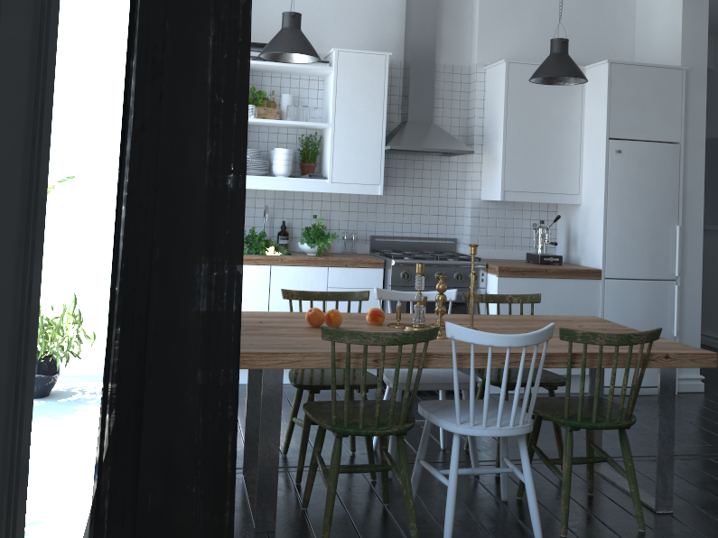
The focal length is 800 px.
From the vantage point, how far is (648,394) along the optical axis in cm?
581

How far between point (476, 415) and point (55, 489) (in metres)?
2.15

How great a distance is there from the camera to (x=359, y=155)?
18.6 ft

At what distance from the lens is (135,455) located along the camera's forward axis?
287mm

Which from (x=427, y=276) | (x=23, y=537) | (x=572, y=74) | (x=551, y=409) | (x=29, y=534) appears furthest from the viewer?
(x=427, y=276)

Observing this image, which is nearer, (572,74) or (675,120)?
(572,74)

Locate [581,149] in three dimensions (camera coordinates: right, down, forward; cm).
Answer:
(167, -89, 590)

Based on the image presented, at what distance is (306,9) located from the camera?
19.2ft

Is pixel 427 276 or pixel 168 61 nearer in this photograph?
pixel 168 61

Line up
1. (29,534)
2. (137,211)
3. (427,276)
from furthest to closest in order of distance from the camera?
(427,276), (29,534), (137,211)

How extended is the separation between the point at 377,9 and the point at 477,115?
114 cm

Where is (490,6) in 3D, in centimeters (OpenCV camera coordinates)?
(104, -205, 603)

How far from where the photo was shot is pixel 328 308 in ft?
18.4

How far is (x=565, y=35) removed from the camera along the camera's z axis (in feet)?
20.3

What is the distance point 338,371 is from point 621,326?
1460mm

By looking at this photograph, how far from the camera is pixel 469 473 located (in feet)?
11.2

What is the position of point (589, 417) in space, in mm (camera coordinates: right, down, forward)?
(952, 606, 3404)

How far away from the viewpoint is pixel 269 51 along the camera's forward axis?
4598 mm

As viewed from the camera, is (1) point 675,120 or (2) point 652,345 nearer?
(2) point 652,345

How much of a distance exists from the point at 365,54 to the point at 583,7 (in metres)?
1.95

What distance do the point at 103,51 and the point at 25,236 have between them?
1.71 metres

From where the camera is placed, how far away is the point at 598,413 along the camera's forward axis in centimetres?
347

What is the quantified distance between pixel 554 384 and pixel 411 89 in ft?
8.94
